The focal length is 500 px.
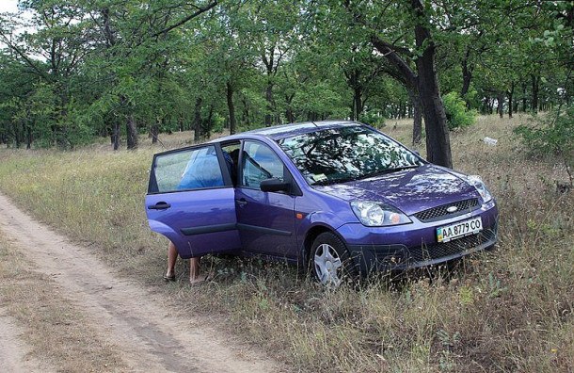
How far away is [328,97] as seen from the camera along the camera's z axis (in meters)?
31.6

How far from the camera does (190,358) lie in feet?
13.9

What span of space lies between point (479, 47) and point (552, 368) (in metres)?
6.26

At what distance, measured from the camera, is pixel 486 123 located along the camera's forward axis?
75.5 ft

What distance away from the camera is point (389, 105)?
7100 cm

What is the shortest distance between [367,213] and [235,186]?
2.00 metres

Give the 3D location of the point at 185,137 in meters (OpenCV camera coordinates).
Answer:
(-9.98, -4.78, 49.69)

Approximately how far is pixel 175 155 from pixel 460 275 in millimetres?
3759

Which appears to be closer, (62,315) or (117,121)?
(62,315)

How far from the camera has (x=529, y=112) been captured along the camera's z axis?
44.4 feet

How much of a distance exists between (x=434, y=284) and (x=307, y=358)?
1.28 meters

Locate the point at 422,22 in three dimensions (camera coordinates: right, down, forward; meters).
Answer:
(1.87, -2.27, 6.96)

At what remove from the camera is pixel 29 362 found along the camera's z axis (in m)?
4.18

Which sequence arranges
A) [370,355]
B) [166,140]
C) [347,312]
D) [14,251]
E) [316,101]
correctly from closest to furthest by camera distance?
1. [370,355]
2. [347,312]
3. [14,251]
4. [316,101]
5. [166,140]

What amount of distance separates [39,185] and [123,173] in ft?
8.48

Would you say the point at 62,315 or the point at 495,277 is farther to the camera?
the point at 62,315

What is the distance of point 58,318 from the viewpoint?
518 cm

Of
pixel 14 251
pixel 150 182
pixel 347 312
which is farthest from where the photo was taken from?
pixel 14 251

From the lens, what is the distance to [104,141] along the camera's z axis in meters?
58.0

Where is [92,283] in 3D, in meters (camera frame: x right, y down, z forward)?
(-2.62, 1.30, 6.78)

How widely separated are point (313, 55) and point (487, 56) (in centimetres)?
300

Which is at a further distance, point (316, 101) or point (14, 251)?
point (316, 101)

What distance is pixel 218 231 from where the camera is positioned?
19.2 feet
